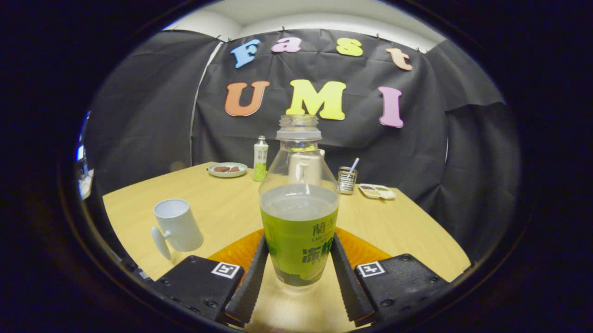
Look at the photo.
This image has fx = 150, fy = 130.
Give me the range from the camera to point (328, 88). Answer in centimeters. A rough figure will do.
About 70 cm.
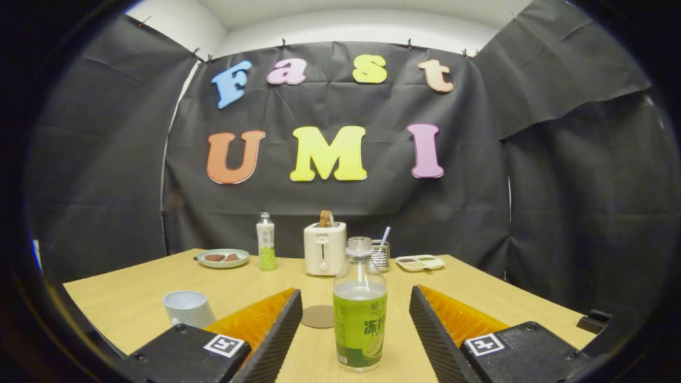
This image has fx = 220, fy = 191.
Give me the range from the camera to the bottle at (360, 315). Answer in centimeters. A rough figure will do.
About 18 cm.
